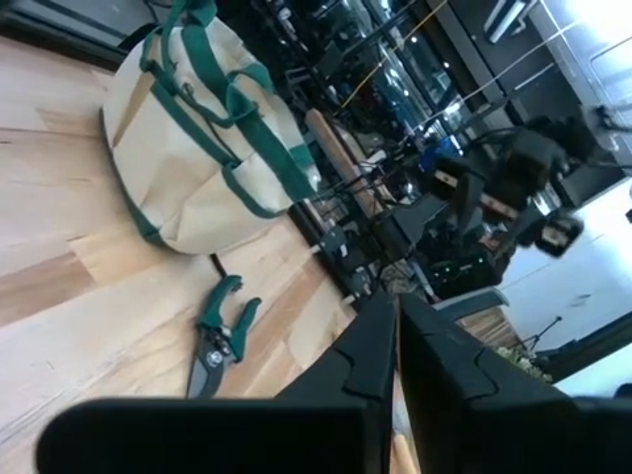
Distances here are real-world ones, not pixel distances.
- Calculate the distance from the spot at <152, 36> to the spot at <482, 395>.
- 0.42 meters.
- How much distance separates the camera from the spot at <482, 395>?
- 0.06 meters.
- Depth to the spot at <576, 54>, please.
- 3.56 meters.
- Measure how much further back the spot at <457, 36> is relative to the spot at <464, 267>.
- 1.70 meters.
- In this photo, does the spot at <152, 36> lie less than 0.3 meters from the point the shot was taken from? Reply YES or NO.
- NO.
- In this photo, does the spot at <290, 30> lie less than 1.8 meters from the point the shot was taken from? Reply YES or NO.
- NO.
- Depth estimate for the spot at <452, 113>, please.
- 3.87 meters.
